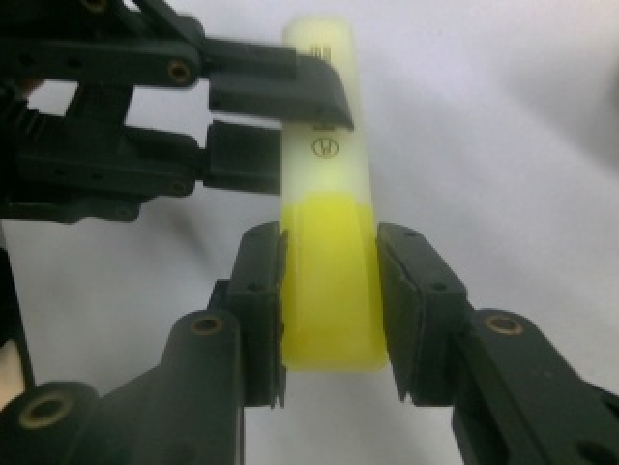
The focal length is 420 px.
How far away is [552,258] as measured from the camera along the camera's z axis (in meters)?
0.154

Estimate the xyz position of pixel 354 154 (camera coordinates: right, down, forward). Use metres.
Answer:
(0.010, -0.018, 0.095)

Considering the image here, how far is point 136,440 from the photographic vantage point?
0.046m

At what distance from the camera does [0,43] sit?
3.45 inches

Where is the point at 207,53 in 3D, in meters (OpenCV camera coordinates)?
(-0.026, -0.045, 0.105)

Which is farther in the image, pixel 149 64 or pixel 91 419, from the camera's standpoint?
pixel 149 64

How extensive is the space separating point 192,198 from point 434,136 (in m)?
0.112

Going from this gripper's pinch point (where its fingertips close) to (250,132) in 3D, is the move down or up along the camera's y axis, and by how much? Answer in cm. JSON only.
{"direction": "up", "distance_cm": 3.8}

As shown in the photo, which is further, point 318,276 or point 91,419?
point 318,276

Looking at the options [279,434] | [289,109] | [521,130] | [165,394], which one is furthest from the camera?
[521,130]

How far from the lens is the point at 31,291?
193mm

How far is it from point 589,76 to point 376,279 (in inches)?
6.34

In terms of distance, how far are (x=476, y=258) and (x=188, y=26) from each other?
0.406 ft

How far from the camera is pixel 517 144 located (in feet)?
0.571

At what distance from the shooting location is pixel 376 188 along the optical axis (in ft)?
0.586

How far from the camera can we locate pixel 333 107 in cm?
9.6

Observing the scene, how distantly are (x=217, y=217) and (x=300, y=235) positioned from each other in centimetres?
11.2

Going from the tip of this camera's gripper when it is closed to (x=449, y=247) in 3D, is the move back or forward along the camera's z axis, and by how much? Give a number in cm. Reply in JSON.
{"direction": "forward", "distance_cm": 5.0}

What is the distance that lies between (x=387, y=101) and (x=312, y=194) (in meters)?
0.124

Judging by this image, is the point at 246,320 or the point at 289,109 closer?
the point at 246,320

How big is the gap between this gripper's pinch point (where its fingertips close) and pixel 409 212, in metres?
0.071

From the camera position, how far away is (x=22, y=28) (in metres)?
0.088

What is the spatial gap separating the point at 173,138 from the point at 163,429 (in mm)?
104

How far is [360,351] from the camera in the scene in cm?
7.8

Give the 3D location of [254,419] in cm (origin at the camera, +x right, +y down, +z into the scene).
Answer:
(-2.0, 6.7, 15.1)

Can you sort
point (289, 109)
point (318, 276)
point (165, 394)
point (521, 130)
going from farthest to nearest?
point (521, 130), point (289, 109), point (318, 276), point (165, 394)

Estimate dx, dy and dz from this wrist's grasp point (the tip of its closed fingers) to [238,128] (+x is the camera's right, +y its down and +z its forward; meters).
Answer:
(-0.026, -0.039, 0.020)
